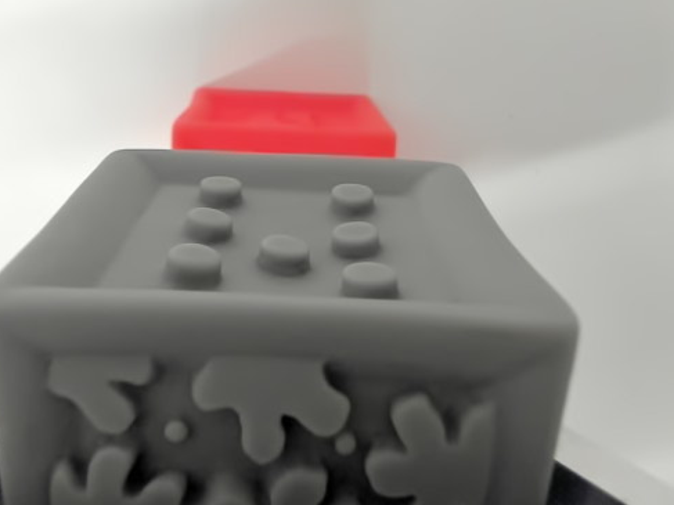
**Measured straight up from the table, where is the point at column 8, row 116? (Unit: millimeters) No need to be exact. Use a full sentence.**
Relative to the table, the height of the point at column 8, row 116 is 0 mm.

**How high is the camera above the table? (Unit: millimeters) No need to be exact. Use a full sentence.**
The lens's height over the table is 213 mm.

